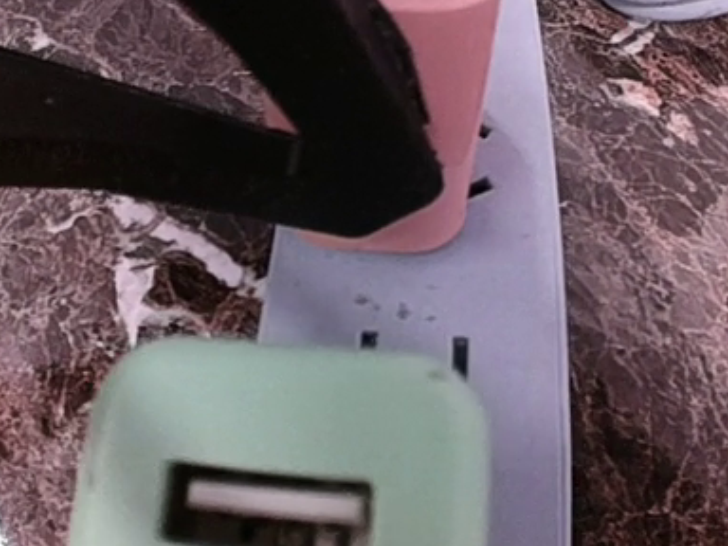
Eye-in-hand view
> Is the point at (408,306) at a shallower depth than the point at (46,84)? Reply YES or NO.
NO.
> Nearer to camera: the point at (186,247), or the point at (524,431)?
The point at (524,431) is in front.
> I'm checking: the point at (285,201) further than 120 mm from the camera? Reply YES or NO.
NO.
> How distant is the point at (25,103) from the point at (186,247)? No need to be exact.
About 77 mm, straight-line.
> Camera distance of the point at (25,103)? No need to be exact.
About 56 mm.
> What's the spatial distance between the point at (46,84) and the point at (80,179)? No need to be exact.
Straight line: 10 mm.
